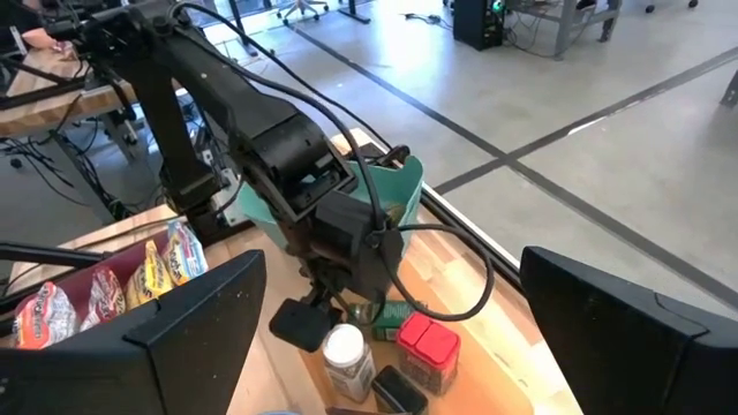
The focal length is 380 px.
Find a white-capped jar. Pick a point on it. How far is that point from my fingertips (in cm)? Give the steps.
Where the fingertips would meet: pixel (403, 268), depth ~ 10.9 cm
White-capped jar: pixel (347, 352), depth ~ 39.1 cm
Ahead = object depth - fingertip depth = 39.1 - 10.9 = 28.2 cm
Right of the fingertips ~ -3.1 cm
Down from the fingertips ~ 13.5 cm
Total distance = sqrt(ahead**2 + right**2 + down**2) = sqrt(28.2**2 + (-3.1)**2 + 13.5**2) = 31.4 cm
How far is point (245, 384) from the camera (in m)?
0.492
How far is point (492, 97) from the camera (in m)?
2.745
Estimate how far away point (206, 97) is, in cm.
33.9
